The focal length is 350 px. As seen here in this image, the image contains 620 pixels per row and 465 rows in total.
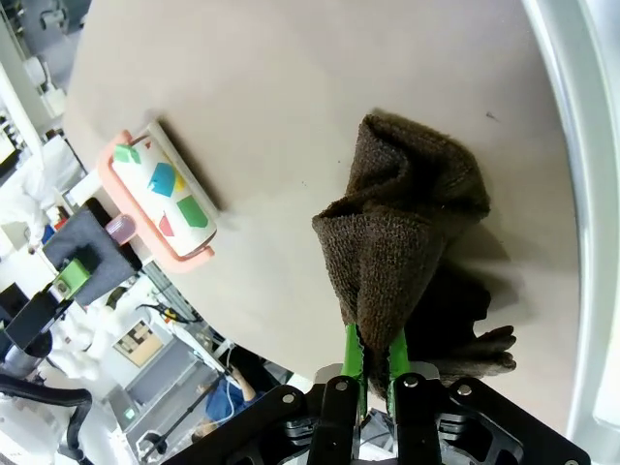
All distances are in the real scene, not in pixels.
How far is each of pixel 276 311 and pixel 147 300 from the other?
1719mm

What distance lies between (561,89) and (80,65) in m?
0.44

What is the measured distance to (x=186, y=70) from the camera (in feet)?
0.69

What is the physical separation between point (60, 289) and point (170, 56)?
8.91 inches

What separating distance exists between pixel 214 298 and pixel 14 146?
4203mm

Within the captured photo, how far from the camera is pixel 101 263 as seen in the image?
28.8cm

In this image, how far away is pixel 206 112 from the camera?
230mm

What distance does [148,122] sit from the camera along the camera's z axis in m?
0.30

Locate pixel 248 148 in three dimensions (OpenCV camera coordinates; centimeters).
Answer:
(-3.8, -6.3, 22.8)

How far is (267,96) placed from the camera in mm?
183

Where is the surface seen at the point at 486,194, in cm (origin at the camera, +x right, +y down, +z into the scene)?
(7.8, -2.1, 13.7)

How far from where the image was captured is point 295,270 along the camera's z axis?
305 mm

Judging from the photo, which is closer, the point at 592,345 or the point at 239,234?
the point at 592,345

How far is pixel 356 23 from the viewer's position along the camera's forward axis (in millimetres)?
122

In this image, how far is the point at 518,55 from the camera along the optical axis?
92mm

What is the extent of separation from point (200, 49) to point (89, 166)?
52.1cm

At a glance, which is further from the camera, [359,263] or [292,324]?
[292,324]

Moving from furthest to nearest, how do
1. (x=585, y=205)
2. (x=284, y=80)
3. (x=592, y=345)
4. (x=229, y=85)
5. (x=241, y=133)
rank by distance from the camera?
(x=241, y=133) > (x=229, y=85) > (x=284, y=80) > (x=592, y=345) > (x=585, y=205)

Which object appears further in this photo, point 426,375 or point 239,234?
point 239,234

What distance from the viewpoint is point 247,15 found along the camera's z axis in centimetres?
15.0

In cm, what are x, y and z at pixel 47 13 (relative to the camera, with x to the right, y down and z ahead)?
(-126.3, -112.9, 111.6)

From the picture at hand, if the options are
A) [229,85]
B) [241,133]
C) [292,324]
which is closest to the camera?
[229,85]

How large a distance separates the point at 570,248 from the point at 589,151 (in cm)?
6.2
